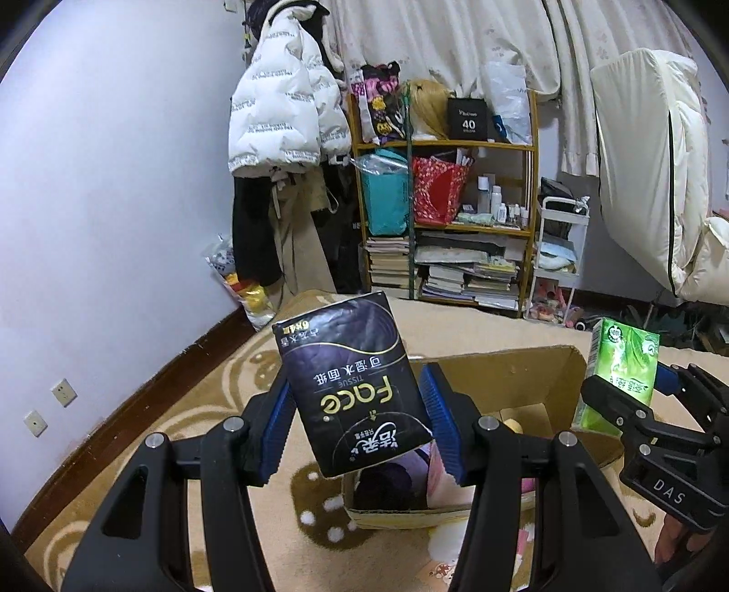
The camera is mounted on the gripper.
### What's the camera depth reading for the white puffer jacket (inches)?
27.5in

### how wide the black tissue pack is (inches)?
1.7in

### distance from camera to the black tissue pack (inches)?
3.8in

### The cardboard box seen at (x=532, y=387) and the black tissue pack seen at (x=353, y=383): distance (inches)?
11.3in

### What's the distance to the cardboard box seen at (x=532, y=387) from the camera position (inches)?
10.9in

